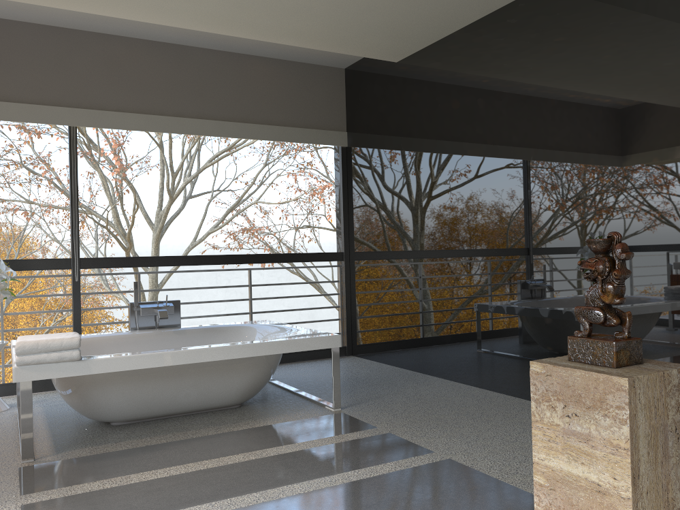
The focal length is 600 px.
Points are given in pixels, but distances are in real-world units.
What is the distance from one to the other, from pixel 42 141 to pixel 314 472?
549 centimetres

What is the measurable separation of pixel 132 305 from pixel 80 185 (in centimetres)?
256

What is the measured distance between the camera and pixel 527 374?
165 inches

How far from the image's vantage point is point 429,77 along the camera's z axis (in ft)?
16.6

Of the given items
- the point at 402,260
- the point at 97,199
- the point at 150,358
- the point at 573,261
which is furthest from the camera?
the point at 97,199

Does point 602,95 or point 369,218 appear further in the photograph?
point 369,218

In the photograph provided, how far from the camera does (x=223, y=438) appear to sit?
11.5 feet

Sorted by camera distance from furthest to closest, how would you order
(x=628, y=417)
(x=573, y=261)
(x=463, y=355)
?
(x=463, y=355) > (x=573, y=261) > (x=628, y=417)

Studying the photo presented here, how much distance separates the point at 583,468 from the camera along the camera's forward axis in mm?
1650

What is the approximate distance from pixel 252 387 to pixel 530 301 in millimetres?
1989

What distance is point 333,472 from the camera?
9.47ft

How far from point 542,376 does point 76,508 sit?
6.53ft

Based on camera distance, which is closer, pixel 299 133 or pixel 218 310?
pixel 299 133

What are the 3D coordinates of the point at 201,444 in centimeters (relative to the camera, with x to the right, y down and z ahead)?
(-77, 106, 337)

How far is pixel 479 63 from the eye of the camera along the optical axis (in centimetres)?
453

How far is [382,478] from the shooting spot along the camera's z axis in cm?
279

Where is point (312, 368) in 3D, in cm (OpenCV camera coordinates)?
(-26, 106, 565)

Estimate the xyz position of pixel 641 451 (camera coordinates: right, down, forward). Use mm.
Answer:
(770, 500, 1546)

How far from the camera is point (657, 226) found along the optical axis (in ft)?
10.9

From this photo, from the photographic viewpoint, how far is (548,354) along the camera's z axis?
4013 mm

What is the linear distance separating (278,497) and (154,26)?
4.04m

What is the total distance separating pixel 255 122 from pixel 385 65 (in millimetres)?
1350

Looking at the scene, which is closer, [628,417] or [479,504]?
[628,417]
